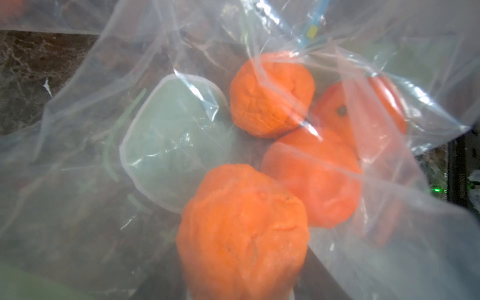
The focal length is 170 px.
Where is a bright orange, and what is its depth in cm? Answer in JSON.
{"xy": [242, 236], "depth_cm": 6.9}
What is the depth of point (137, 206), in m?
0.14
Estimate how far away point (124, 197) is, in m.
0.14
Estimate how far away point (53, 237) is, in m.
0.12
